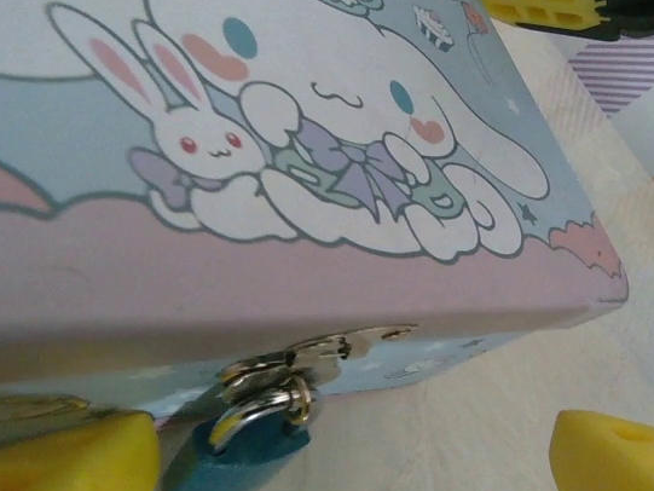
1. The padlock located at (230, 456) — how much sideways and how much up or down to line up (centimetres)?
Aligning the claw with the padlock located at (230, 456) in the end effector's frame takes 2.4 cm left and 0.2 cm down.
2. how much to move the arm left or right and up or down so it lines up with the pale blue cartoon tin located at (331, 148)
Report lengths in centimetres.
The in-plane displacement between the gripper axis and the pale blue cartoon tin located at (331, 148) amounts to 0.4 cm left and 5.5 cm up.
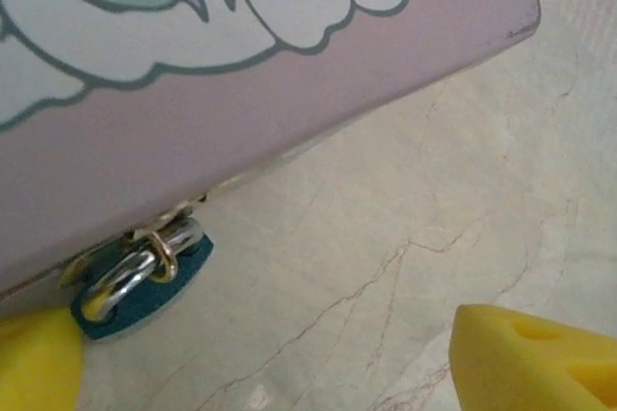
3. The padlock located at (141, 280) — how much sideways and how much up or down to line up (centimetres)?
Aligning the claw with the padlock located at (141, 280) in the end effector's frame takes 2.3 cm left and 0.2 cm up.
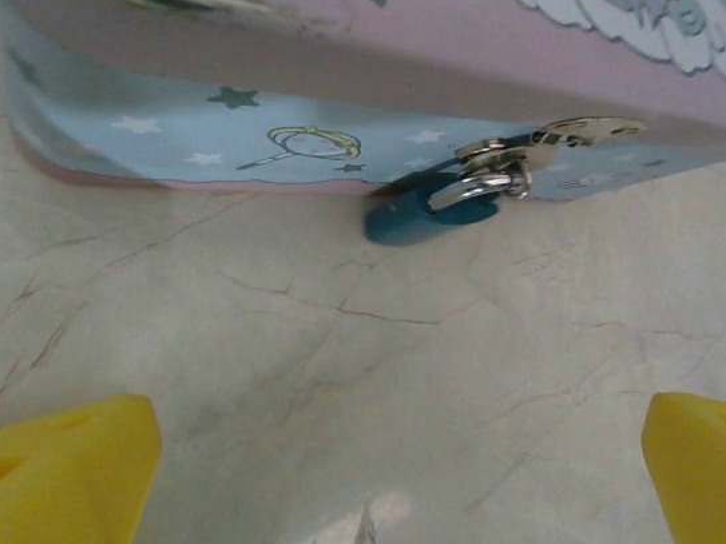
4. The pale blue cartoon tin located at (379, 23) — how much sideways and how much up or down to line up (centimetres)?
Aligning the claw with the pale blue cartoon tin located at (379, 23) in the end effector's frame takes 0.3 cm left and 6.7 cm up.
